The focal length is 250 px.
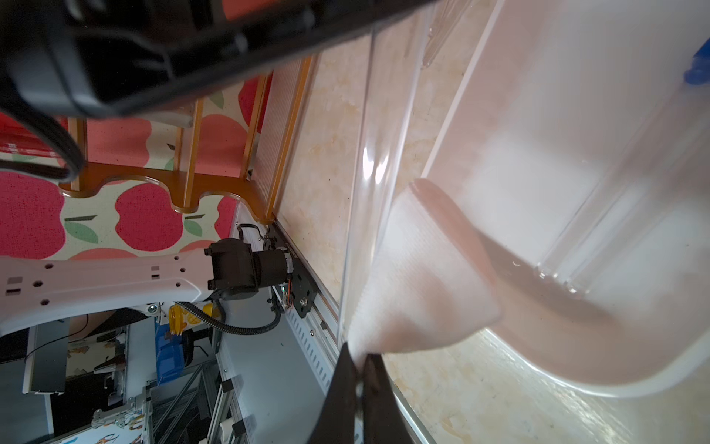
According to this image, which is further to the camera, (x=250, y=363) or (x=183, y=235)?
(x=183, y=235)

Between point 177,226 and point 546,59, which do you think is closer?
point 546,59

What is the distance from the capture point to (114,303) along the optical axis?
293 millimetres

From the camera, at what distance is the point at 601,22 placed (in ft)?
0.57

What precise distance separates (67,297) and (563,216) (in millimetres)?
478

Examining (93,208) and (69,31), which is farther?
(93,208)

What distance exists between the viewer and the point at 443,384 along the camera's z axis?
0.26m

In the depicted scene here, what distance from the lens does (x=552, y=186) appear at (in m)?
0.19

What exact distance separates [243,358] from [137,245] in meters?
0.37

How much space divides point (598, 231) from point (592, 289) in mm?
39

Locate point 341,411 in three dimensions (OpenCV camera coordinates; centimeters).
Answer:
(-0.4, 4.7, 6.3)

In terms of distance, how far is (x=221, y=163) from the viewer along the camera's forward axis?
621 mm

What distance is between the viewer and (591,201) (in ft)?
0.58

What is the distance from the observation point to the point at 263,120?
1.919 feet

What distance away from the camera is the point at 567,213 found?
0.19m

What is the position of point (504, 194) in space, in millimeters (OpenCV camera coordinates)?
(129, -17, 217)

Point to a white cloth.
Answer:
(419, 276)

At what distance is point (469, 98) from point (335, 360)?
1.205 ft

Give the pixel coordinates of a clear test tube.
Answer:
(374, 165)
